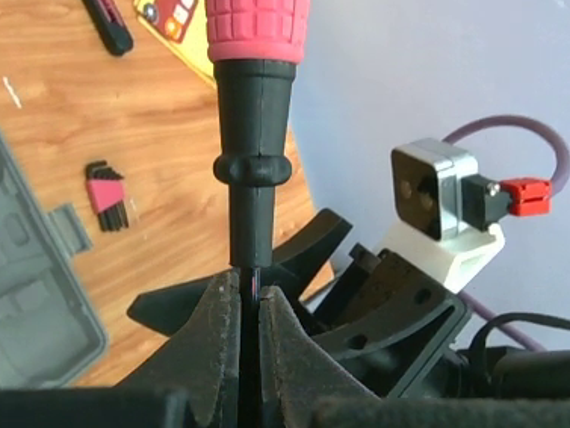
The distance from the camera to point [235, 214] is 12 cm.
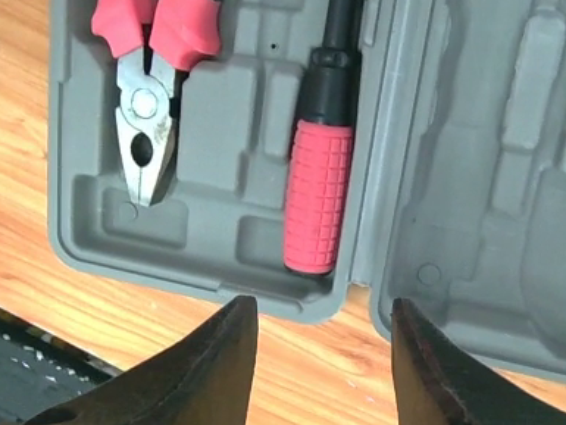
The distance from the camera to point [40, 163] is 26 cm.
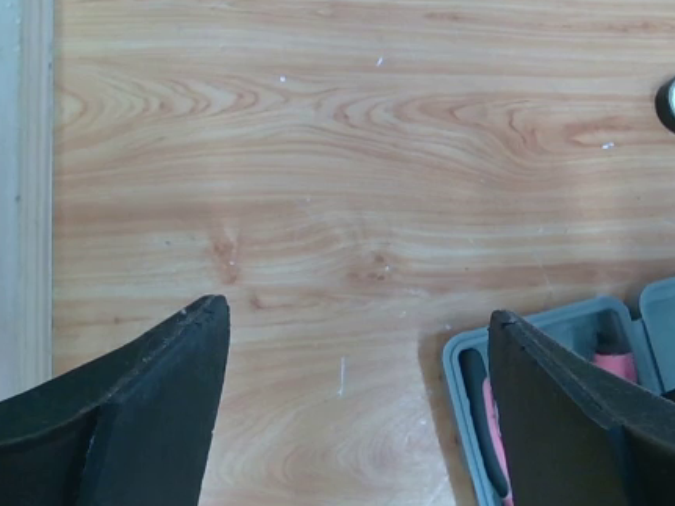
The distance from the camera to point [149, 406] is 10 cm.
